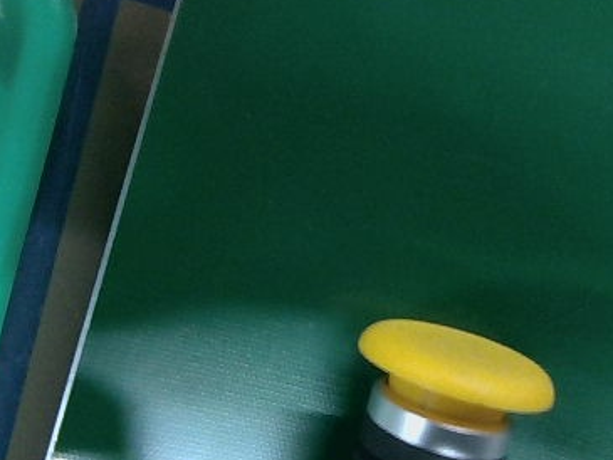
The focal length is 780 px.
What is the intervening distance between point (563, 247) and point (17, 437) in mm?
164

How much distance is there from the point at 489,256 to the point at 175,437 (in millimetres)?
77

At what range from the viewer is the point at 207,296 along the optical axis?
6.39 inches

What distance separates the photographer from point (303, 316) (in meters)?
0.16

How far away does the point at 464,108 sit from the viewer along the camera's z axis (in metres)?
0.16

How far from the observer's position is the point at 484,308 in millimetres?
163

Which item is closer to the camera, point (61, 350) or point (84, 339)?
point (84, 339)

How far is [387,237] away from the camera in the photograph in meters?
0.16

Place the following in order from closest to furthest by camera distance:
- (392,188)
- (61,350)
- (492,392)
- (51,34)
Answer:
(492,392) → (392,188) → (51,34) → (61,350)

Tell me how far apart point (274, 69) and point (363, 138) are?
0.02m

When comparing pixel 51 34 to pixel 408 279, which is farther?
pixel 51 34

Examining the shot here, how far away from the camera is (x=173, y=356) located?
16.3 centimetres

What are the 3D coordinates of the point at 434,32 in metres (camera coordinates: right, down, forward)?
(0.026, -0.040, 0.160)

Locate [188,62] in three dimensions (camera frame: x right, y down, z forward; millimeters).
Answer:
(-23, -33, 159)

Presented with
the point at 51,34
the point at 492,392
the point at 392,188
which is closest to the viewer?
the point at 492,392

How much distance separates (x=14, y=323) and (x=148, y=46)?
0.09 meters

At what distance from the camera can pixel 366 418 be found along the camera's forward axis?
0.492ft

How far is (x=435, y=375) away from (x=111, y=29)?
14.1 centimetres

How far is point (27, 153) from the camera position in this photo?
0.20 meters

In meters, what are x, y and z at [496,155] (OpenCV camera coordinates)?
(0.040, -0.016, 0.162)

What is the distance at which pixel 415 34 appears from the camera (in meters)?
0.16
